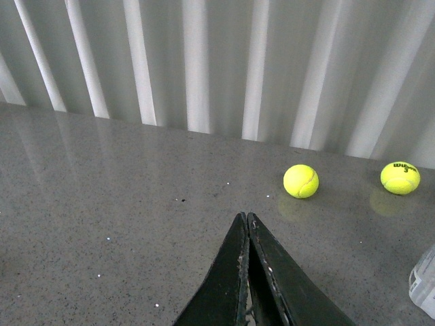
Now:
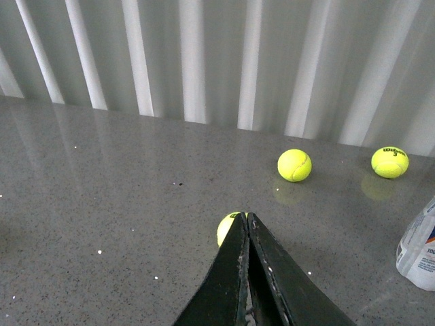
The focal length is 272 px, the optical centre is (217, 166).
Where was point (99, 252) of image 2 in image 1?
[98, 276]
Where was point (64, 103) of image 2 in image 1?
[66, 111]
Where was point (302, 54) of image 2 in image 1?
[310, 65]
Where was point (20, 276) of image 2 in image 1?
[15, 302]
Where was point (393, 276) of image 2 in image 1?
[406, 305]
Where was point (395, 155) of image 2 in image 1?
[405, 171]
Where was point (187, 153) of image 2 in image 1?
[190, 165]
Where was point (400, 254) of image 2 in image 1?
[414, 283]
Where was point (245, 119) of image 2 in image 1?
[249, 128]
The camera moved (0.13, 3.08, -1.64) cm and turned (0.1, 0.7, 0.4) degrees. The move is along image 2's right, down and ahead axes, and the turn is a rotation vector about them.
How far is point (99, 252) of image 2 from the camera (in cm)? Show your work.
Match in image 1: (98, 276)
Lens distortion: small
Without the rotation = (98, 276) rotated by (-0.1, -0.7, -0.4) degrees = (95, 278)
Disparity in y = 278 − 252 = 26 px
Pixels from centre = 278 − 166 = 112 px
Depth = (focal length × move down − pixels from centre × move ahead) / disparity = (272 × 3.08 − 112 × (-1.64)) / 26 = (837.76 − (-183.68)) / 26 = 1021.44 / 26 = 39.3 cm
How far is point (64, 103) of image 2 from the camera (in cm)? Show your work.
Match in image 1: (66, 111)
Lens distortion: small
Without the rotation = (66, 111) rotated by (-0.1, -0.7, -0.4) degrees = (61, 112)
Disparity in y = 112 − 103 = 9 px, too small to triangulate
Depth ≈ 84.7 cm
